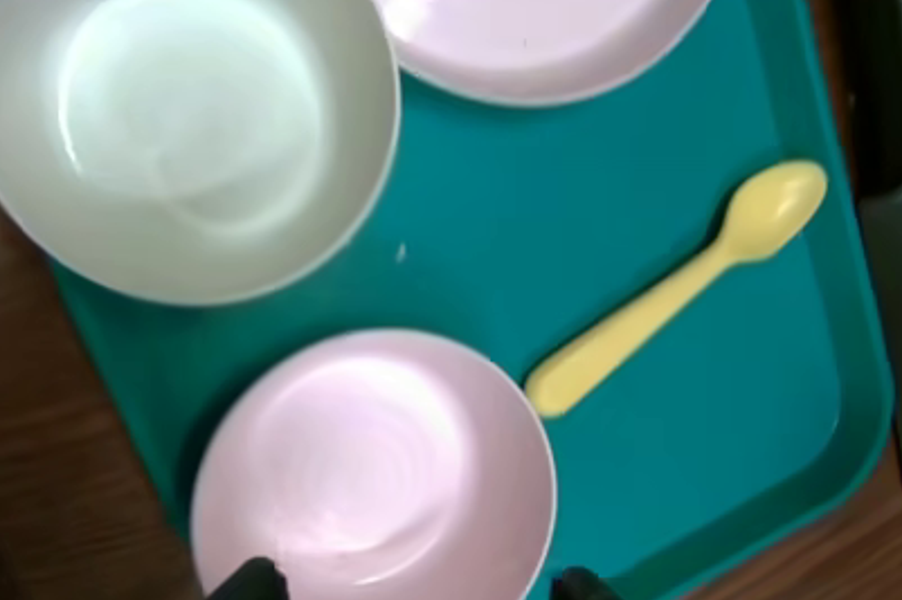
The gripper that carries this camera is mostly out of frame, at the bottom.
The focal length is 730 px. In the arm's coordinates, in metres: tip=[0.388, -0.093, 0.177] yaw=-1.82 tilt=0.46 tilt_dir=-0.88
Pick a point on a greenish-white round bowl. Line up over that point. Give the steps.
Greenish-white round bowl: at (169, 113)
Spot straight below the gripper: (287, 394)
Error right in the image ≈ -0.037 m
Error up in the image ≈ 0.093 m
Image right, in the arm's axes = (cos(yaw), sin(yaw)) = (cos(-1.82), sin(-1.82)) = (-0.247, -0.969)
Image up, in the arm's axes = (-sin(yaw), cos(yaw)) = (0.969, -0.247)
Move = error right × image right + error up × image up = -0.037 × (-0.247, -0.969) + 0.093 × (0.969, -0.247) = (0.099, 0.013) m
New position = tip + move = (0.388, -0.093) + (0.099, 0.013) = (0.487, -0.080) m
Length of the move = √(0.099² + 0.013²) = 0.100 m
Lined up before moving (within 0.02 m)? 0.100 ≥ 0.02, so no
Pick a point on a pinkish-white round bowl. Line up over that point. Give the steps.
Pinkish-white round bowl: at (372, 491)
Spot straight below the gripper: (287, 394)
Error right in the image ≈ 0.032 m
Error up in the image ≈ -0.039 m
Image right, in the arm's axes = (cos(yaw), sin(yaw)) = (cos(-1.82), sin(-1.82)) = (-0.247, -0.969)
Image up, in the arm's axes = (-sin(yaw), cos(yaw)) = (0.969, -0.247)
Move = error right × image right + error up × image up = 0.032 × (-0.247, -0.969) + (-0.039) × (0.969, -0.247) = (-0.046, -0.021) m
New position = tip + move = (0.388, -0.093) + (-0.046, -0.021) = (0.342, -0.114) m
Length of the move = √((-0.046)² + (-0.021)²) = 0.051 m
Lined up before moving (within 0.02 m)? 0.051 ≥ 0.02, so no
